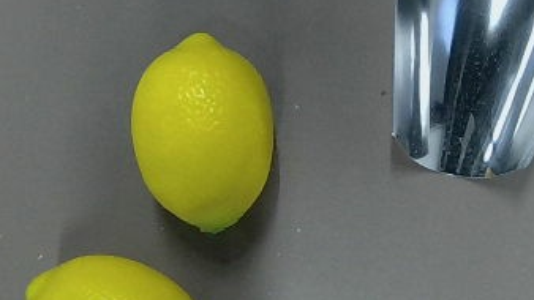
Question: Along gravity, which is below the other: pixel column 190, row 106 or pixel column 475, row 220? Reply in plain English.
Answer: The one that's lower is pixel column 475, row 220.

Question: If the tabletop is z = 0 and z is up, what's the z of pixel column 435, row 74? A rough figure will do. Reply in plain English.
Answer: Relative to the tabletop, the height of pixel column 435, row 74 is 23 mm.

